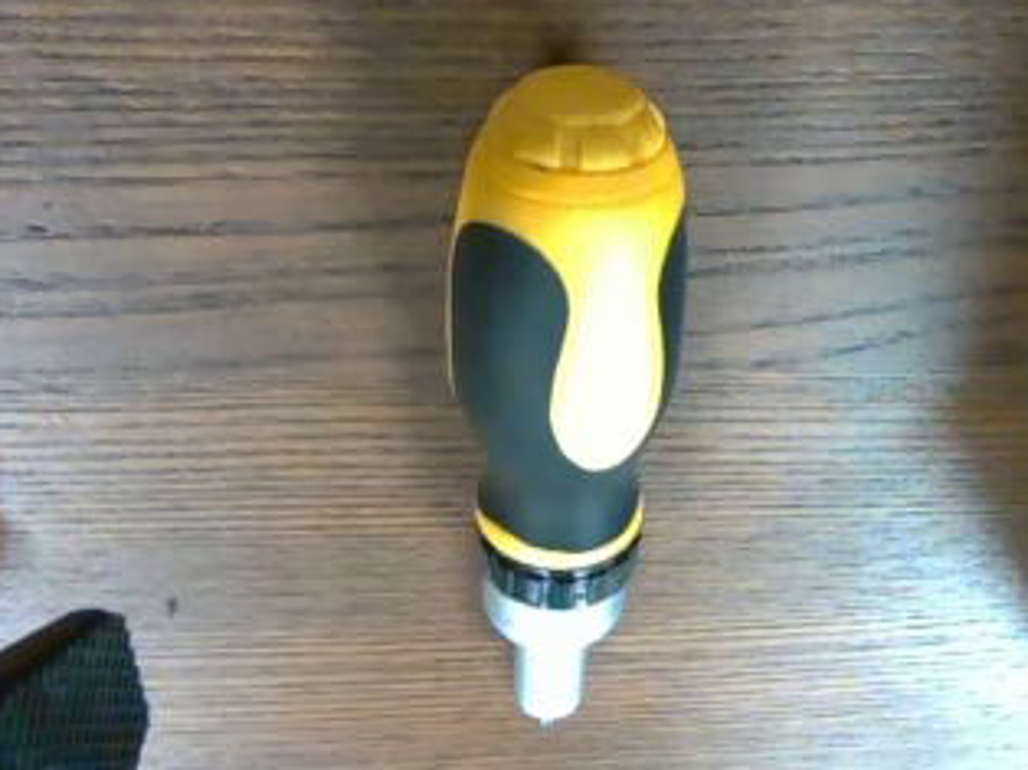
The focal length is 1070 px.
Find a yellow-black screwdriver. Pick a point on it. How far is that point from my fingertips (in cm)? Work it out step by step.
Where the fingertips would meet: at (637, 663), depth: about 9.5 cm
Yellow-black screwdriver: at (568, 253), depth: about 11.9 cm
Forward = object depth - fingertip depth = 11.9 - 9.5 = 2.4 cm
Right of the fingertips: about -0.8 cm
Down from the fingertips: about -3.7 cm
Distance = sqrt(forward^2 + right^2 + down^2) = sqrt(2.4^2 + (-0.8)^2 + (-3.7)^2) = 4.5 cm
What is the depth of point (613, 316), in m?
0.123
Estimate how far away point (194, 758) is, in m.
0.189
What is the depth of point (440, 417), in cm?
16.2
